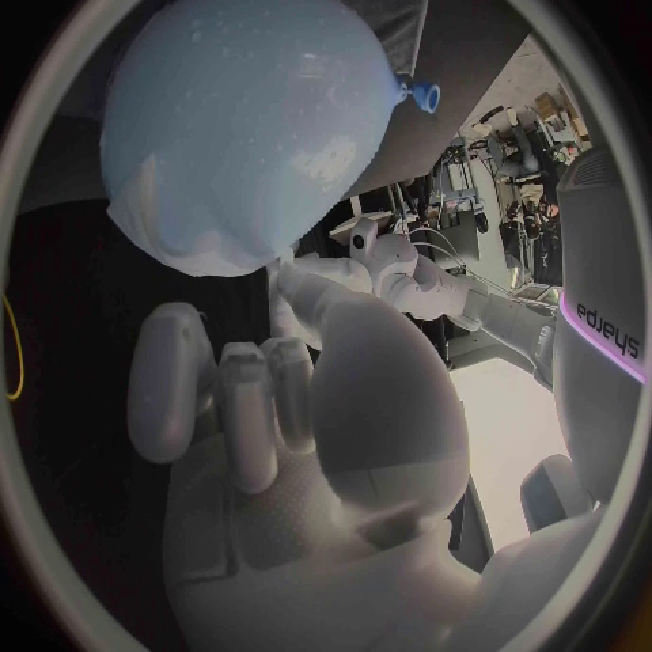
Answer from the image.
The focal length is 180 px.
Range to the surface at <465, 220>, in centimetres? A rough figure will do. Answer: 108 centimetres
